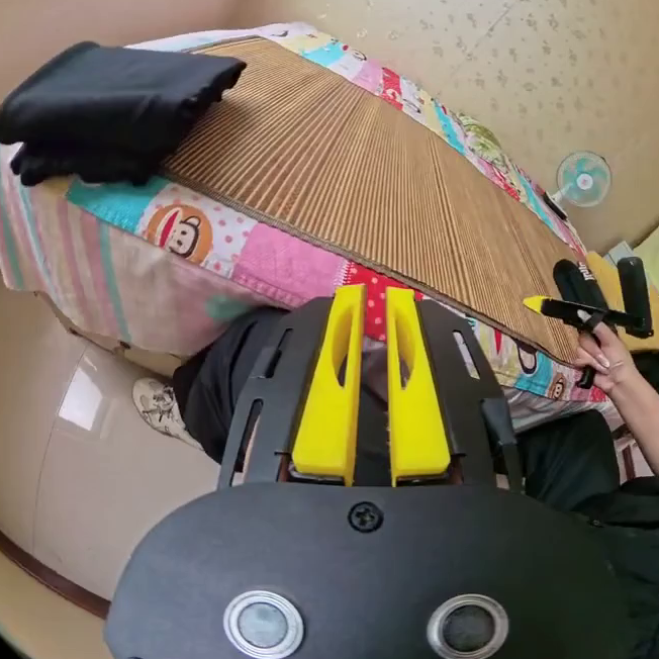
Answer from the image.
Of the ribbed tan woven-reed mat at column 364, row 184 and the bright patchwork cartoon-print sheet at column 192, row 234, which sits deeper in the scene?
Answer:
ribbed tan woven-reed mat
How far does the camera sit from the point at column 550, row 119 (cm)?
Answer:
130.0
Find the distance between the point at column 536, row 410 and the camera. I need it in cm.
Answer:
61.5
